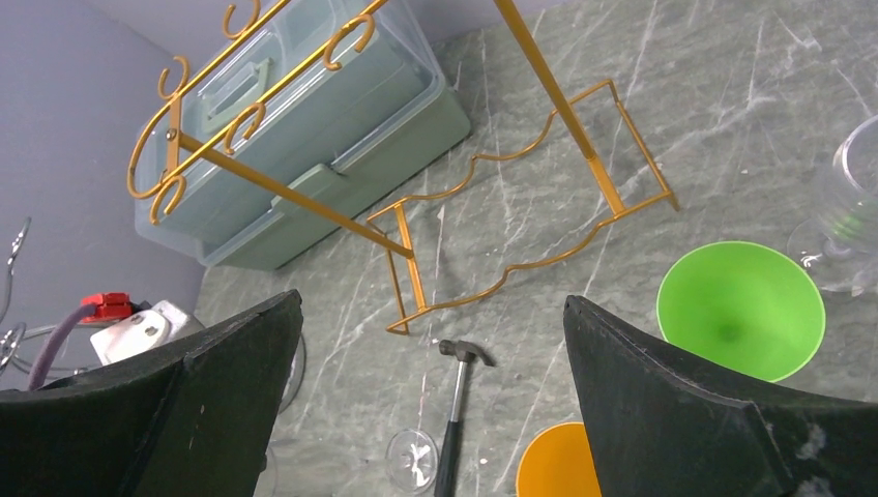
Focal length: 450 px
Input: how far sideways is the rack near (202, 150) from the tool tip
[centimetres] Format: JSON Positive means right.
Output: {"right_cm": -14.6}
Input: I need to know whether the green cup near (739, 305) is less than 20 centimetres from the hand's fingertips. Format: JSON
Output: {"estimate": false}
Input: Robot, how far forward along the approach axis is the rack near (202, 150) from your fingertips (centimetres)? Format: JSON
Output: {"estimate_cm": 14.1}
